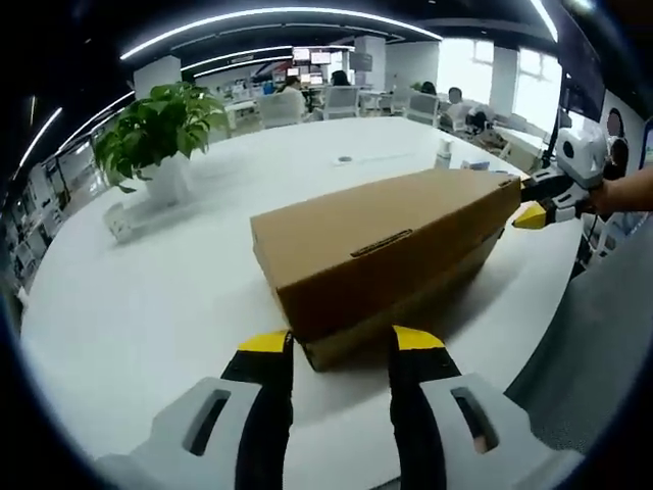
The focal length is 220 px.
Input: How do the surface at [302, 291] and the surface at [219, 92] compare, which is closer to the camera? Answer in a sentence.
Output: Of the surface at [302, 291] and the surface at [219, 92], nearest the camera position is the surface at [302, 291].
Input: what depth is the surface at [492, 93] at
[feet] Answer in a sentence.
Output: The z-distance from the camera to the surface at [492, 93] is 10.0ft.
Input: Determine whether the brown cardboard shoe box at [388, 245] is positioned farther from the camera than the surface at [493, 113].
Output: No.
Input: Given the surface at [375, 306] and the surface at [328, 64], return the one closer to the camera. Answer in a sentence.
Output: From the camera's viewpoint, the closer of the surface at [375, 306] and the surface at [328, 64] is the surface at [375, 306].
